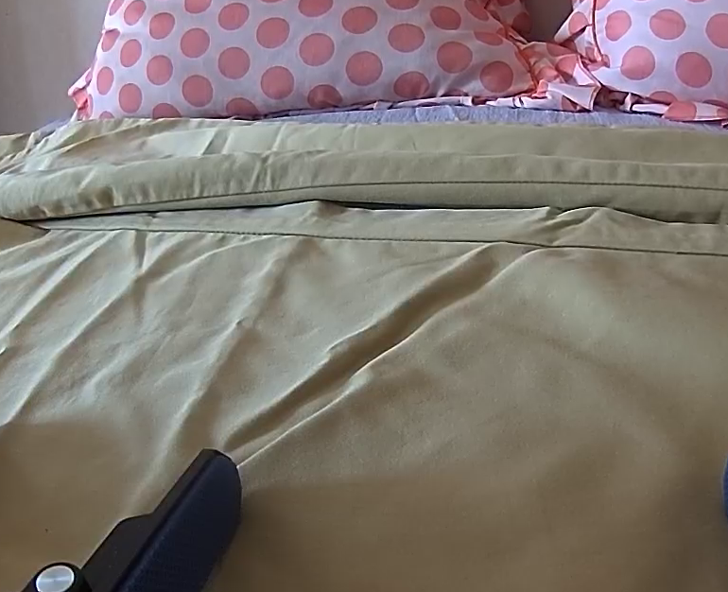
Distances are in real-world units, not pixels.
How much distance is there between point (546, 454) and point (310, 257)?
122 millimetres

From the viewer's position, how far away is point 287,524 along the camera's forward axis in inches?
4.40

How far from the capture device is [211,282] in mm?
208

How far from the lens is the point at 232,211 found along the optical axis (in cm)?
26.1

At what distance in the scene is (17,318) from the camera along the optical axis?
20.2 centimetres

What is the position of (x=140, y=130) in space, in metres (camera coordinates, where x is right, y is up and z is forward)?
(-0.186, 0.129, 0.435)

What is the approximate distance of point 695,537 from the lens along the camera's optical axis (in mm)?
91

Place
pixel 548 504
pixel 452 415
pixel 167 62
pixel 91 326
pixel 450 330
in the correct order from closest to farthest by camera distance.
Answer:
pixel 548 504
pixel 452 415
pixel 450 330
pixel 91 326
pixel 167 62

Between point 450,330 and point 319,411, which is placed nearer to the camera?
point 319,411

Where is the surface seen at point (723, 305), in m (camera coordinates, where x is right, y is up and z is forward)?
(0.107, -0.003, 0.151)

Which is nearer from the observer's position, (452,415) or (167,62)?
(452,415)

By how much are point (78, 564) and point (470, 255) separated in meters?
0.150

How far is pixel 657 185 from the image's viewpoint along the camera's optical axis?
209mm

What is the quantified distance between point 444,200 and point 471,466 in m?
0.138

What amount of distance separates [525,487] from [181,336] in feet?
0.382

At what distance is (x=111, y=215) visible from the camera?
28.3 cm

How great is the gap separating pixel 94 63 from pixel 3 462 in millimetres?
486

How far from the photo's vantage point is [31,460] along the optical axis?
13.4 centimetres

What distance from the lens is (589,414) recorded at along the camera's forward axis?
0.125 meters

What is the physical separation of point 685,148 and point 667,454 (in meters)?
0.194

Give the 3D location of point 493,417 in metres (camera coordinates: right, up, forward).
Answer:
(0.029, -0.028, 0.130)

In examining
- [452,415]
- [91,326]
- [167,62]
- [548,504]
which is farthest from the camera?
[167,62]

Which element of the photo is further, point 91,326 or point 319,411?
point 91,326
